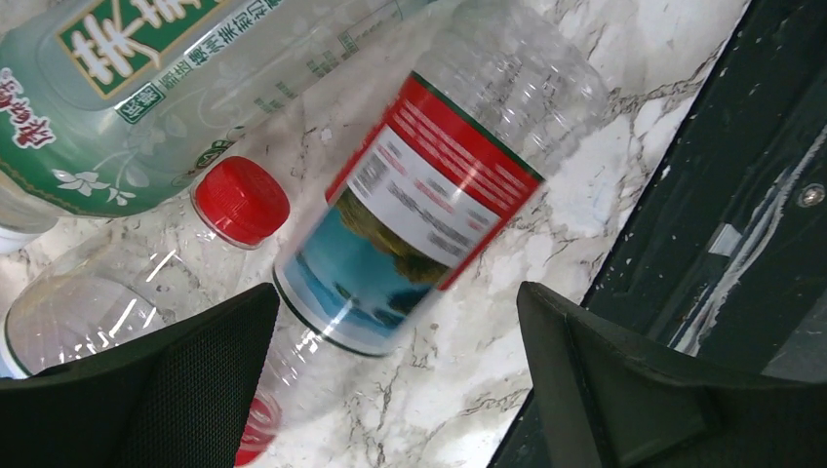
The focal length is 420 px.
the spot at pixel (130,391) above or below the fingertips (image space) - below
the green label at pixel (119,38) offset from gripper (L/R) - left by 7 centimeters
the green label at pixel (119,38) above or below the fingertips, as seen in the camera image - above
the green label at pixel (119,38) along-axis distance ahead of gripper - 3 centimeters
